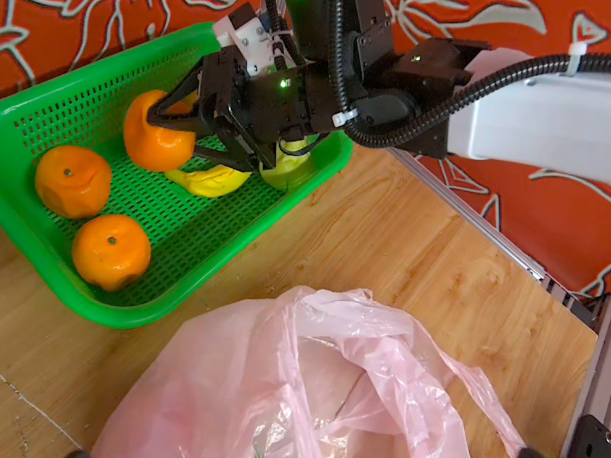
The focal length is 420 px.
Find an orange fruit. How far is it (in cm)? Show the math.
Location: (112, 246)
Opposite edges: (92, 219), (129, 283)
Size in the image = √((129 - 92)² + (283 - 219)²) = 74 px
Physical size ≈ 7.0 cm
Distance from the camera = focal length · physical size / size in the image = 420 · 7.0 / 74 = 39.7 cm
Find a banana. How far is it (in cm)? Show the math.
Location: (211, 182)
Opposite edges: (180, 185), (247, 178)
Size in the image = √((247 - 180)² + (185 - 178)²) = 67 px
Physical size ≈ 8.4 cm
Distance from the camera = focal length · physical size / size in the image = 420 · 8.4 / 67 = 52.7 cm
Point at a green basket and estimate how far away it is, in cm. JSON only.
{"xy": [75, 108], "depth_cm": 46.6}
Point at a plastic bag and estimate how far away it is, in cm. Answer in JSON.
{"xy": [288, 408], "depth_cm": 19.7}
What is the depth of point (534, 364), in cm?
55.2
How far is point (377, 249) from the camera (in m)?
0.572
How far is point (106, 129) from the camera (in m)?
0.511
